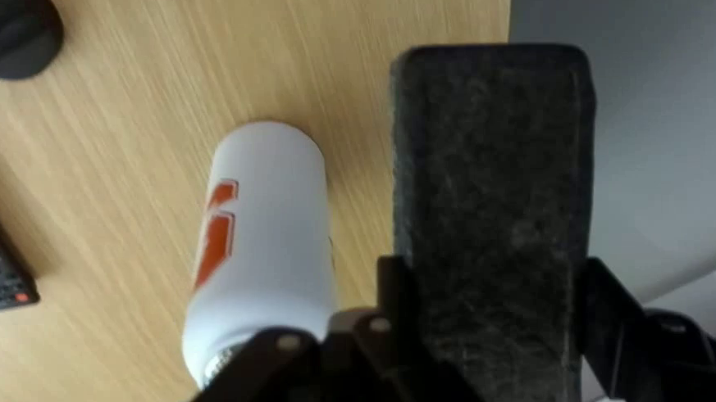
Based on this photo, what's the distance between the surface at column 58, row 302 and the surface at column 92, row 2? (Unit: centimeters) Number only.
28.4
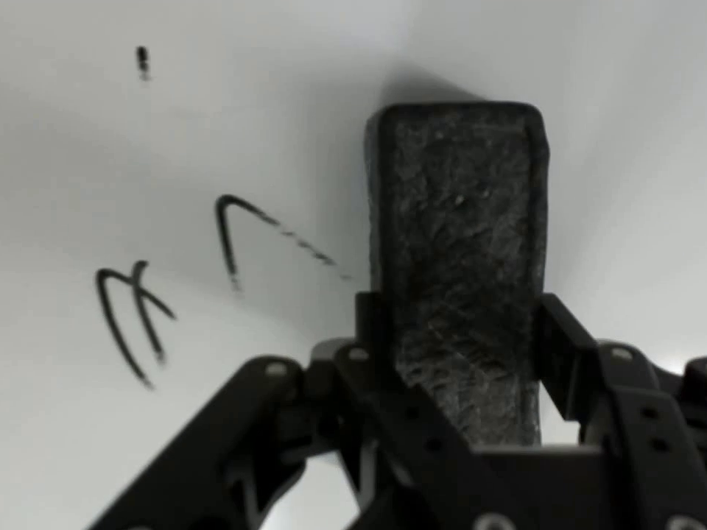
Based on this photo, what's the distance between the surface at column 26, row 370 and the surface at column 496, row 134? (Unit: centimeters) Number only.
18.0
